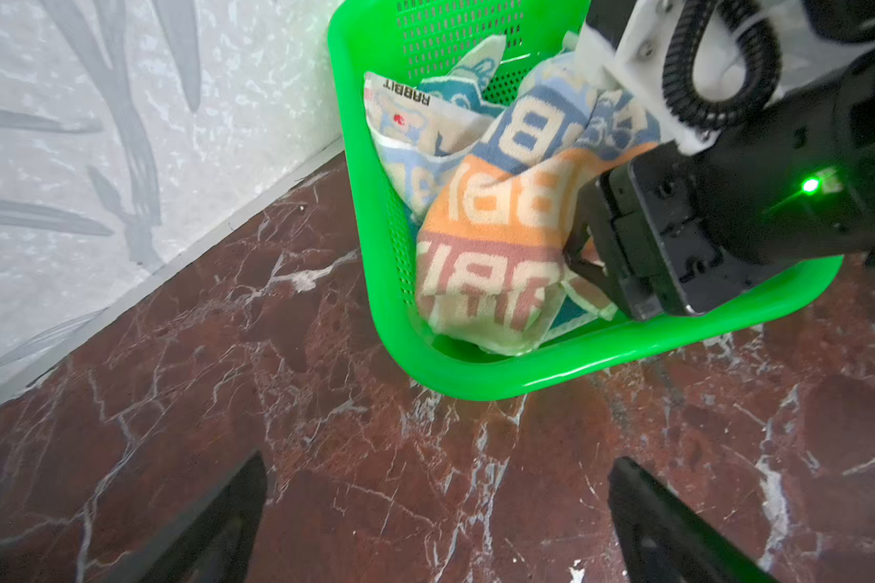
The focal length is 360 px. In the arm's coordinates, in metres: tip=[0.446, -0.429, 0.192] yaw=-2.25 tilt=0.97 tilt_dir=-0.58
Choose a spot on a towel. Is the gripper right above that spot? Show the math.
Towel: pixel (488, 178)
Going straight down, the gripper lands at: (467, 483)
Error right in the image ≈ 0.028 m
Error up in the image ≈ 0.171 m
Image right, in the arm's axes = (cos(yaw), sin(yaw)) = (cos(-2.25), sin(-2.25)) = (-0.628, -0.778)
Image up, in the arm's axes = (-sin(yaw), cos(yaw)) = (0.778, -0.628)
Move = error right × image right + error up × image up = 0.028 × (-0.628, -0.778) + 0.171 × (0.778, -0.628) = (0.115, -0.129) m
Target = tip + move = (0.446, -0.429) + (0.115, -0.129) = (0.561, -0.558) m
Distance to move = √(0.115² + (-0.129)²) = 0.173 m
Lined up (within 0.02 m)? 0.173 ≥ 0.02, so no
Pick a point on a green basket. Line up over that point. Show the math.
Green basket: pixel (407, 26)
Going straight down, the gripper lands at: (467, 483)
Error right in the image ≈ -0.037 m
Error up in the image ≈ 0.377 m
Image right, in the arm's axes = (cos(yaw), sin(yaw)) = (cos(-2.25), sin(-2.25)) = (-0.628, -0.778)
Image up, in the arm's axes = (-sin(yaw), cos(yaw)) = (0.778, -0.628)
Move = error right × image right + error up × image up = -0.037 × (-0.628, -0.778) + 0.377 × (0.778, -0.628) = (0.317, -0.208) m
Target = tip + move = (0.446, -0.429) + (0.317, -0.208) = (0.763, -0.637) m
Distance to move = √(0.317² + (-0.208)²) = 0.379 m
Lined up already (within 0.02 m)? 0.379 ≥ 0.02, so no
